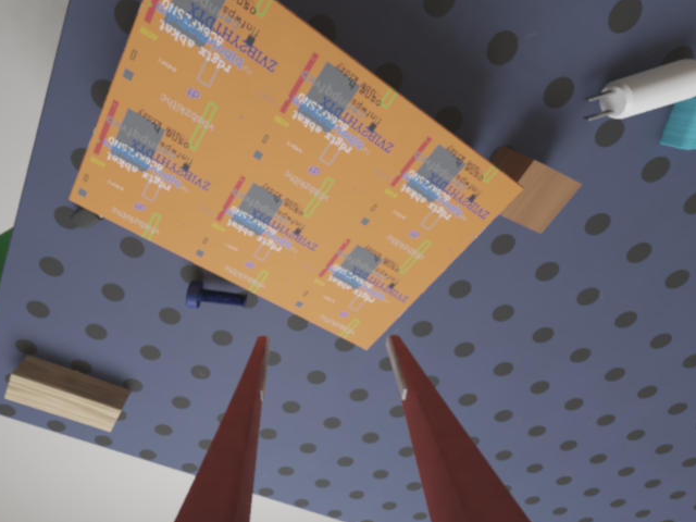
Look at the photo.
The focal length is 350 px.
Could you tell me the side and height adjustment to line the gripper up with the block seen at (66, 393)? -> For a straight-on approach to the block seen at (66, 393), shift the end effector 23.6 centimetres to the left and 18.6 centimetres down.
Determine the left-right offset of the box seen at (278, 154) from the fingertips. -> The sideways correction needed to align the end effector with the box seen at (278, 154) is 2.3 centimetres to the left.
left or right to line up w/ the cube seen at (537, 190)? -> The lateral correction needed for the cube seen at (537, 190) is to the right.
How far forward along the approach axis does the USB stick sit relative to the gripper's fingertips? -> The gripper's remaining advance to be level with the USB stick is 14.1 centimetres.
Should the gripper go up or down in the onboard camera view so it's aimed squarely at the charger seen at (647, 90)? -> For the jaws to point directly at the charger seen at (647, 90), the camera frame direction is up.
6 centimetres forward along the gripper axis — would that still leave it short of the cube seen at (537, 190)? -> Yes
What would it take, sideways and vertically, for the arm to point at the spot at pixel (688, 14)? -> For a straight-on approach to the spot at pixel (688, 14), shift the end effector 23.3 centimetres to the right and 12.5 centimetres up.
